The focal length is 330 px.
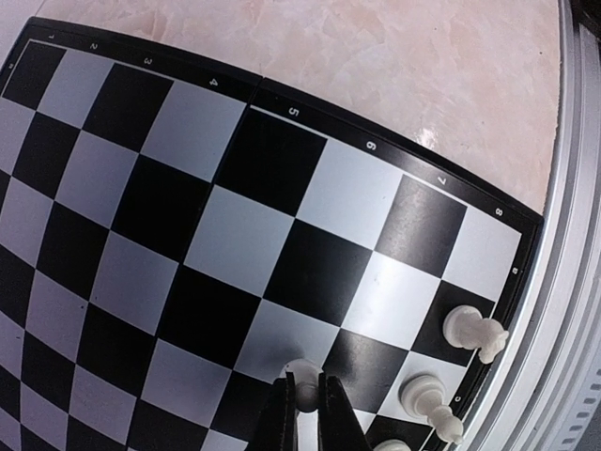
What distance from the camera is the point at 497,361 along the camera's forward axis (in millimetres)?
144

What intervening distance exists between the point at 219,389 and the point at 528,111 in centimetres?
20.2

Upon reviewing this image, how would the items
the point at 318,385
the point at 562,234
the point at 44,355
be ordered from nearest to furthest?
the point at 318,385, the point at 44,355, the point at 562,234

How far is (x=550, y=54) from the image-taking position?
0.14 metres

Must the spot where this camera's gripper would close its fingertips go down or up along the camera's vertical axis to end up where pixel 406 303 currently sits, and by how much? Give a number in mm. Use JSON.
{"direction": "up", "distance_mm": 21}

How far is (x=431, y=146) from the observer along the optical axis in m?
0.14

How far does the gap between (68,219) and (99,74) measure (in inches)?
2.45

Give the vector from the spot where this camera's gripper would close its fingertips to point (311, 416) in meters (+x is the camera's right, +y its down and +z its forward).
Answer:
(0.003, 0.027, 0.026)

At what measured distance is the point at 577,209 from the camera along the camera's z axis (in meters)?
0.14

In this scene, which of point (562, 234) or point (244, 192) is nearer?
point (244, 192)

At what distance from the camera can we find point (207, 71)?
0.382ft

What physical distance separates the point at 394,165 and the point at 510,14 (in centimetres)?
13.9

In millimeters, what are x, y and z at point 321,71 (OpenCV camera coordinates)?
(9, -68, 135)

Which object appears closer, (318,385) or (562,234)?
(318,385)

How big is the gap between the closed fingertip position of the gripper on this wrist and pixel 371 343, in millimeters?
38

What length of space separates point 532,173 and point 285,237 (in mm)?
134

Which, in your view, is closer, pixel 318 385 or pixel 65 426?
pixel 318 385

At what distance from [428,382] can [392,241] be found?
2.39 inches

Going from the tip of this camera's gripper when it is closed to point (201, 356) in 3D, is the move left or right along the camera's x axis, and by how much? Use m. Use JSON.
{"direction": "left", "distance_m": 0.040}

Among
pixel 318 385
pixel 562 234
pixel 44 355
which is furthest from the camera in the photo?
pixel 562 234

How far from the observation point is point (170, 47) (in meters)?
0.12

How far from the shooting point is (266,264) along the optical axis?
11.8 cm

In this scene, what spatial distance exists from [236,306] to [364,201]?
61 millimetres

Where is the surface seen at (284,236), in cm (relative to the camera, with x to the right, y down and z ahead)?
(-0.6, 0.4, 11.9)

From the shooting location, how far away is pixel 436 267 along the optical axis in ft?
0.40

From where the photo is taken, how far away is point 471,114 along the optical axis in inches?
5.54

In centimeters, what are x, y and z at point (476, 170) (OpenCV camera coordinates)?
(8.3, -2.6, 14.1)
